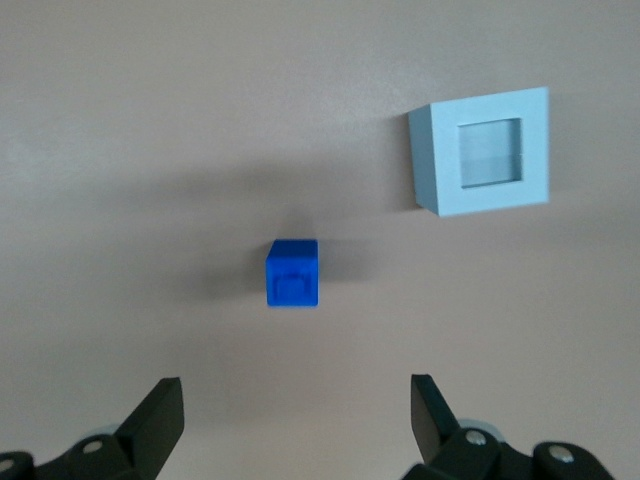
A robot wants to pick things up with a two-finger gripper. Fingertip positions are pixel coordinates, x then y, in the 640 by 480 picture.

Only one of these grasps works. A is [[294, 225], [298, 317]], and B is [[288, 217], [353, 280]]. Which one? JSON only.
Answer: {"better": "A", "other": "slips"}

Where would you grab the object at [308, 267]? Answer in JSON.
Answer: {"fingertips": [[259, 272], [329, 271]]}

